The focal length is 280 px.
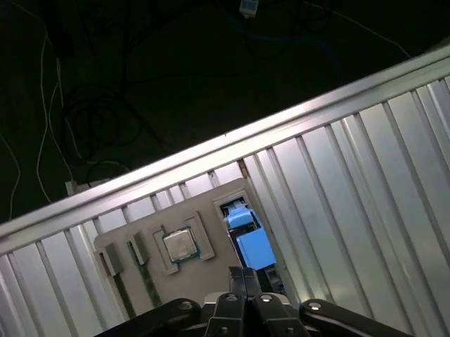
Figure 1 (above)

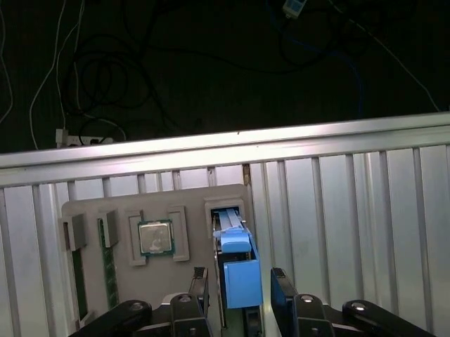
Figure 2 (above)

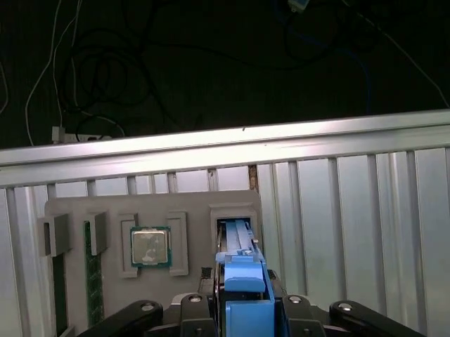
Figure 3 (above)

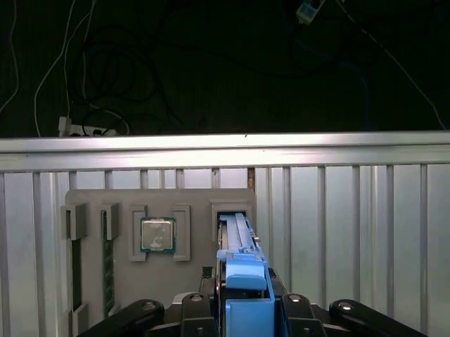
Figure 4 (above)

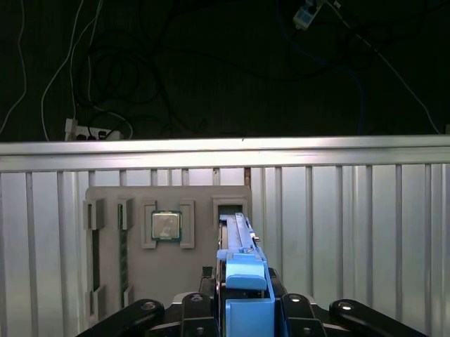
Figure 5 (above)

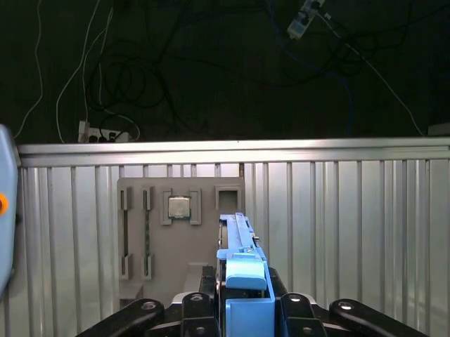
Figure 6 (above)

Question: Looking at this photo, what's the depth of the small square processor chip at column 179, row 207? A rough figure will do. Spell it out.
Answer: Forty-four centimetres

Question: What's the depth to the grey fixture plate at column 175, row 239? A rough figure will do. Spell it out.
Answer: Forty-six centimetres

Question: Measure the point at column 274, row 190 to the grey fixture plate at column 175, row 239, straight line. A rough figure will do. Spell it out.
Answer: Eighteen centimetres

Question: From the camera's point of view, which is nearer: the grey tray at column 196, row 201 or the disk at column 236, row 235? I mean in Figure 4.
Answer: The disk

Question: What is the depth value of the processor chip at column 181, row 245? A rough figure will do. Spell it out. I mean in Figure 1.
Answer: Thirty-three centimetres

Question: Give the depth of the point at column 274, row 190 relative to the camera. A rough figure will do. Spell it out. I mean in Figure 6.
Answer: Forty-seven centimetres

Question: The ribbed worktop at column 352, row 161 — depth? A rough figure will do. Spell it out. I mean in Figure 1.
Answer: Thirty-five centimetres

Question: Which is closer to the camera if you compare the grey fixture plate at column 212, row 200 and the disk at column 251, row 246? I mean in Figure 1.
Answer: The disk

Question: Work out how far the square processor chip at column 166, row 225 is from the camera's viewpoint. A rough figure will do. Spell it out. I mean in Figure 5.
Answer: Thirty-four centimetres

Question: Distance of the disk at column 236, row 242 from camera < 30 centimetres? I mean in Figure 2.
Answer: Yes

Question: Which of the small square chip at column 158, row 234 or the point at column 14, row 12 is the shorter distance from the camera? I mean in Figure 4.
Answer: The small square chip at column 158, row 234

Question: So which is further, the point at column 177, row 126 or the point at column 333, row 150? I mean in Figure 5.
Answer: The point at column 177, row 126

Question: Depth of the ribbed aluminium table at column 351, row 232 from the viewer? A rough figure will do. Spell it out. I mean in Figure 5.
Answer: Thirty-seven centimetres

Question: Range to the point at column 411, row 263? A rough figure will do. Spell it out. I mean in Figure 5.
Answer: Thirty-seven centimetres

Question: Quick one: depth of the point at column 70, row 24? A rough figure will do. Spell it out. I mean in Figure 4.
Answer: One hundred thirteen centimetres

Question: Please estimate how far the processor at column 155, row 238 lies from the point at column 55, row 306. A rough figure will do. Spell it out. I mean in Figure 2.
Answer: Fifteen centimetres

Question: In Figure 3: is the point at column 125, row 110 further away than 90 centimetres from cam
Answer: Yes

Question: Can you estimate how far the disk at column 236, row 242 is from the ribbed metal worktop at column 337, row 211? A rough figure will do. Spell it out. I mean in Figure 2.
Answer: Twenty centimetres

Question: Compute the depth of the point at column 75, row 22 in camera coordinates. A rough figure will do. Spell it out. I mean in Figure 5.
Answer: One hundred eighteen centimetres

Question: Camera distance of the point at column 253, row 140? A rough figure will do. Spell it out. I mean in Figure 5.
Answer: Thirty-six centimetres

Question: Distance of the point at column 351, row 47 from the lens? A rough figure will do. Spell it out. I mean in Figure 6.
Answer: One hundred thirty-one centimetres

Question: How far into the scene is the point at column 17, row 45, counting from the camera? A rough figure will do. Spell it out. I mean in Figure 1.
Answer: One hundred twenty centimetres

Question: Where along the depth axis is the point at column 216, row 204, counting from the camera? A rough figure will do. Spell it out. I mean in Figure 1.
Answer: Thirty-three centimetres

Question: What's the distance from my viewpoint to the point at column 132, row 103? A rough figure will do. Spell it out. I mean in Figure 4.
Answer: One hundred thirteen centimetres

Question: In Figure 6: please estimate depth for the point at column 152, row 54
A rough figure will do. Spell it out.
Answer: One hundred twenty-nine centimetres

